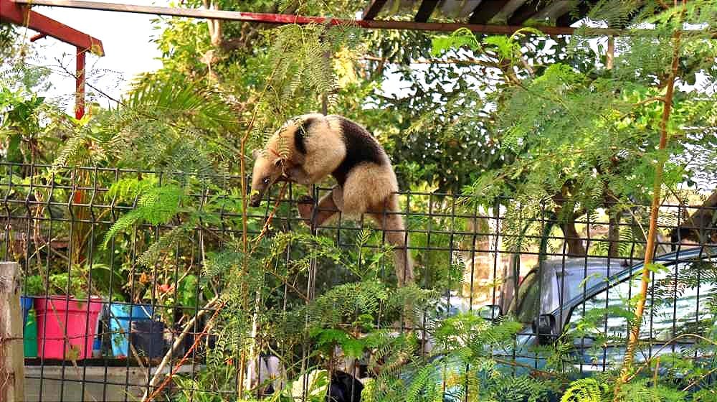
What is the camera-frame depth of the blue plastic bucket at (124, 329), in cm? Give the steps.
Edges: (126, 303), (126, 357)
Actual size parallel to the image plane ≈ 37.2 cm
Size in pixels = 357 − 303 = 54 px
Focal length ≈ 840 px
Depth = focal length × actual size ÷ size in pixels = 840 × 37.2 ÷ 54 = 578.7 cm
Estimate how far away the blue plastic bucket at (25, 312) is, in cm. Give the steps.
Edges: (23, 295), (23, 326)
Actual size parallel to the image plane ≈ 18.7 cm
Size in pixels = 326 − 295 = 31 px
Depth = focal length × actual size ÷ size in pixels = 840 × 18.7 ÷ 31 = 506.7 cm
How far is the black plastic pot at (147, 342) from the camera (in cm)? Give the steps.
Edges: (149, 319), (149, 360)
Actual size parallel to the image plane ≈ 27.8 cm
Size in pixels = 360 − 319 = 41 px
Depth = focal length × actual size ÷ size in pixels = 840 × 27.8 ÷ 41 = 569.6 cm
